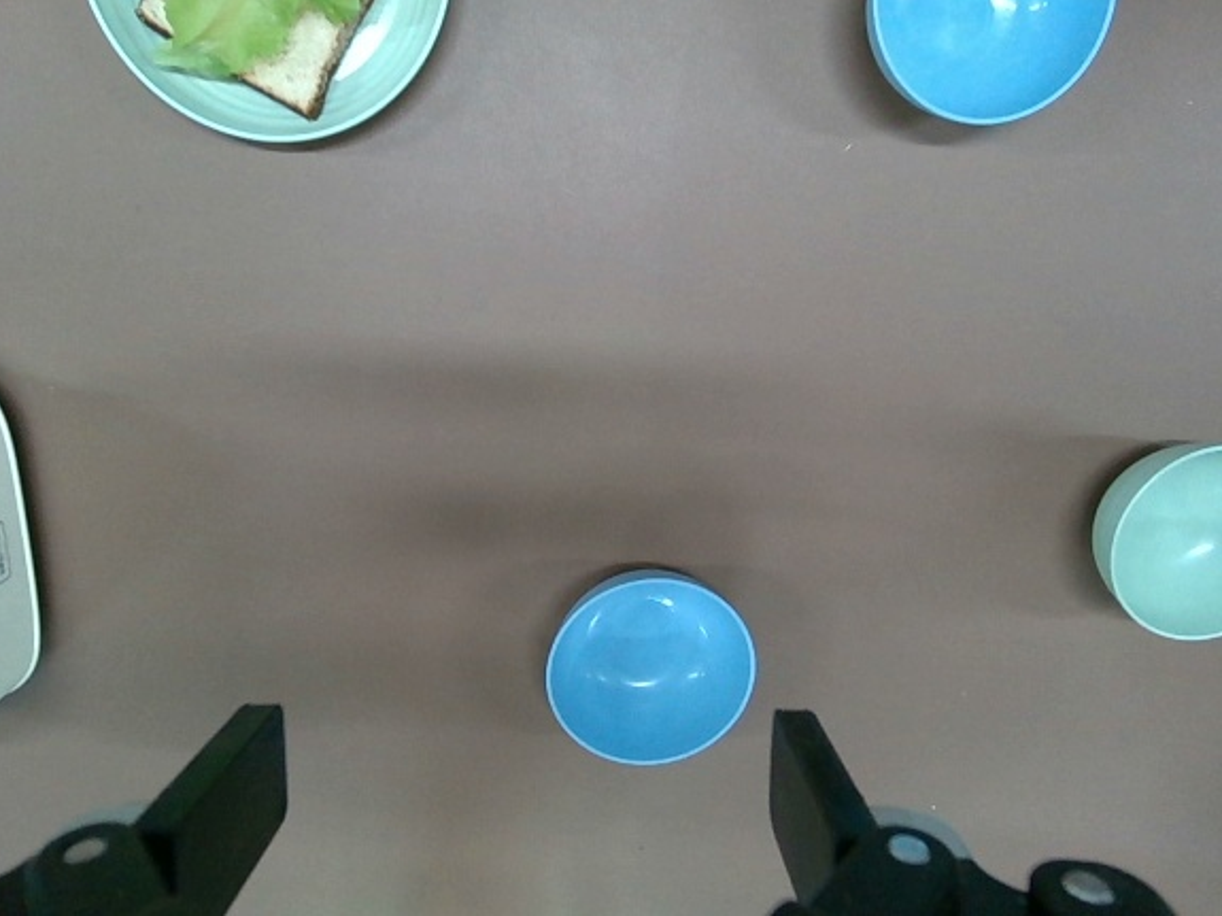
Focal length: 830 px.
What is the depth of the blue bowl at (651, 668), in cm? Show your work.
Actual span ≈ 13.0 cm
Opposite edges: (596, 753), (707, 586)
Apparent span = √((707 − 596)² + (753 − 586)²) = 201 px
Distance = focal length × actual span / apparent span = 830 × 13.0 / 201 = 53.7 cm
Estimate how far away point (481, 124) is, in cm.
49.3
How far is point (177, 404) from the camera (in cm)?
52.4
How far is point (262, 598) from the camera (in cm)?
55.7
